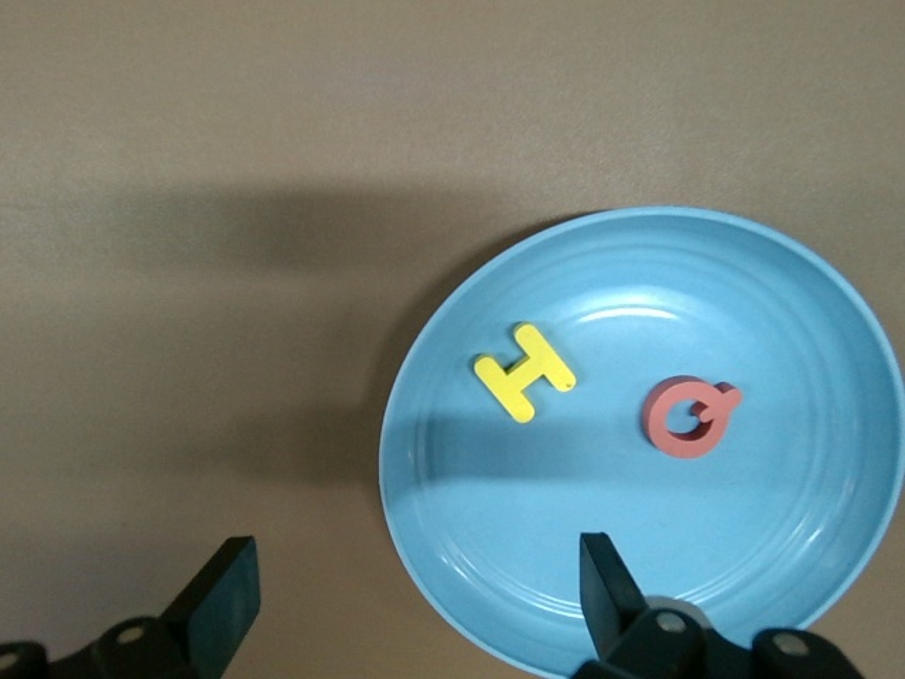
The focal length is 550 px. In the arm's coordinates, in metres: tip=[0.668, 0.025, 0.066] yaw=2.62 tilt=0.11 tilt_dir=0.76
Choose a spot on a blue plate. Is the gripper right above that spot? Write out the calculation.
Blue plate: at (467, 567)
Spot straight below the gripper: (432, 457)
Gap right in the picture ≈ 0.014 m
Gap up in the picture ≈ -0.051 m
Picture right, in the arm's axes = (cos(yaw), sin(yaw)) = (cos(2.62), sin(2.62)) = (-0.867, 0.498)
Picture up, in the arm's axes = (-sin(yaw), cos(yaw)) = (-0.498, -0.867)
Move = gap right · picture right + gap up · picture up = 0.014 · (-0.867, 0.498) + (-0.051) · (-0.498, -0.867) = (0.013, 0.051) m
Goal = tip + move = (0.668, 0.025) + (0.013, 0.051) = (0.681, 0.076) m
Distance to move = √(0.013² + 0.051²) = 0.053 m
Lined up (within 0.02 m)? 0.053 ≥ 0.02, so no
